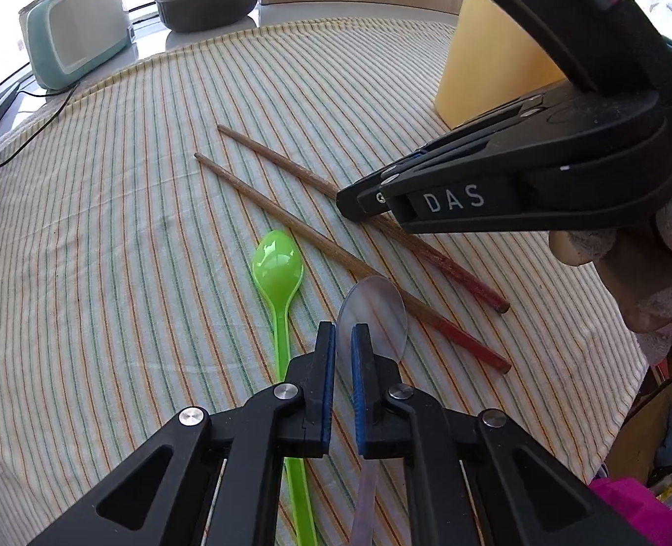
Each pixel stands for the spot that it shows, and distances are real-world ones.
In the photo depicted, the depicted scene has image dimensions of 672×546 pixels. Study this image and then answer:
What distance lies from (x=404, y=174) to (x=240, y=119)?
16.6 cm

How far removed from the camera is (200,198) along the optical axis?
0.162 meters

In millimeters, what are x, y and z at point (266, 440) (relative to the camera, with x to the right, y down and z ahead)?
(-16, 38, 60)

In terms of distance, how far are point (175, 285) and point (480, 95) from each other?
0.757ft

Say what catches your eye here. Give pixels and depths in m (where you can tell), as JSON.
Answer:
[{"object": "clear plastic spoon", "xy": [380, 311]}, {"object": "green spoon", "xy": [277, 267], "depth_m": 0.142}, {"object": "yellow container", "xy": [487, 57], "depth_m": 0.147}]

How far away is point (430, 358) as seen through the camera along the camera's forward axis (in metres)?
0.139

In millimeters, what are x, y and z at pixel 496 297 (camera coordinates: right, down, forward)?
(90, 15, 154)

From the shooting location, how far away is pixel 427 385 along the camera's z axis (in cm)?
13.3

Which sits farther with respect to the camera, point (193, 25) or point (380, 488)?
point (193, 25)

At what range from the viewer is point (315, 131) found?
0.650 feet

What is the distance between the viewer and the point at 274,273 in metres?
0.141

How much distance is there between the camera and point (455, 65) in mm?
178

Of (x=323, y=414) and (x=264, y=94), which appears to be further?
(x=264, y=94)

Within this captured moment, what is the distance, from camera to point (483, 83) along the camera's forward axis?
16.5 cm

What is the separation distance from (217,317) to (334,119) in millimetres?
162

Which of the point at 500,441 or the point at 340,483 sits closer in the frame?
the point at 500,441

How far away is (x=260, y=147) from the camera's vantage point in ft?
0.598

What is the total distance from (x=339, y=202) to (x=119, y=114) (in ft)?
0.720
